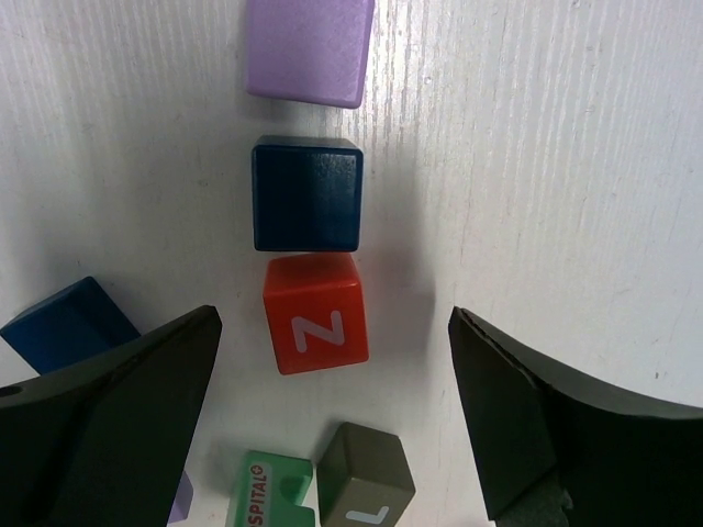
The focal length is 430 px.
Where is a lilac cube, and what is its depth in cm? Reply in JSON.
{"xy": [305, 49], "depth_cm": 10.3}
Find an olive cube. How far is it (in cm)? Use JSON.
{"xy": [365, 474], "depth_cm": 16.1}
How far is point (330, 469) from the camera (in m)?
0.18
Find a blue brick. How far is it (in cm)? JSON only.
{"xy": [68, 324], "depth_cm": 13.8}
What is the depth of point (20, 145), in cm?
13.0
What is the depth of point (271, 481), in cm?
17.1
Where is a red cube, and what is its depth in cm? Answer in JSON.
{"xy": [315, 313], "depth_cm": 13.0}
